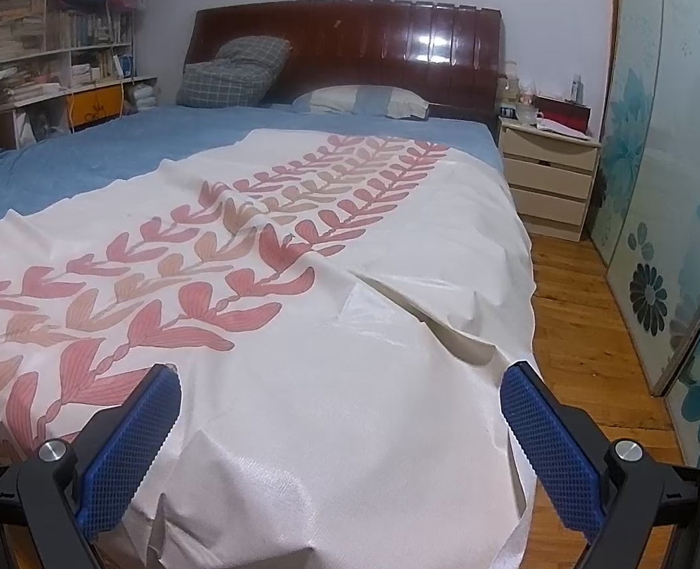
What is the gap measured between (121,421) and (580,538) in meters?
0.866

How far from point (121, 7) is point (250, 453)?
118.58 inches

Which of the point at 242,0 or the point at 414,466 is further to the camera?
the point at 242,0

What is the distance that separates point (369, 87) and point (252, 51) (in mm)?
669

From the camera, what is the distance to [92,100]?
1806mm

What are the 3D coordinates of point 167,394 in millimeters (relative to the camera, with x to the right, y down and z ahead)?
(-53, 33, 107)

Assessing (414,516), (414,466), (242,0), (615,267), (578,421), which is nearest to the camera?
(578,421)

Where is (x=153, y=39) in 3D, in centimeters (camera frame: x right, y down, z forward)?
(-138.8, -170.6, 224.6)

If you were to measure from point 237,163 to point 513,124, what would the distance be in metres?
1.294

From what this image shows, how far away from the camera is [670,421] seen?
0.822m

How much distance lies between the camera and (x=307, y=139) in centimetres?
112.9

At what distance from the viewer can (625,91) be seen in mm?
1426

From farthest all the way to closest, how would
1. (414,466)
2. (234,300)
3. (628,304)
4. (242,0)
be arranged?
1. (242,0)
2. (628,304)
3. (234,300)
4. (414,466)

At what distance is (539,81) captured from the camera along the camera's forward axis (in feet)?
5.845

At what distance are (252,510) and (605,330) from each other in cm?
137.4

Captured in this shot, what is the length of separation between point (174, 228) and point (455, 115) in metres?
1.661

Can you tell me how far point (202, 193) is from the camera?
690 mm

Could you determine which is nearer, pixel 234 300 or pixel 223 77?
pixel 234 300

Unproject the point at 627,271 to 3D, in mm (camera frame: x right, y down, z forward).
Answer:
(1048, -30, 1278)

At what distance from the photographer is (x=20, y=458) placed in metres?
0.209

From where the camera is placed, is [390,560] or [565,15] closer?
[390,560]

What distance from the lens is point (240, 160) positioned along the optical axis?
970 mm

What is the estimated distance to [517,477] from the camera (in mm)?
218
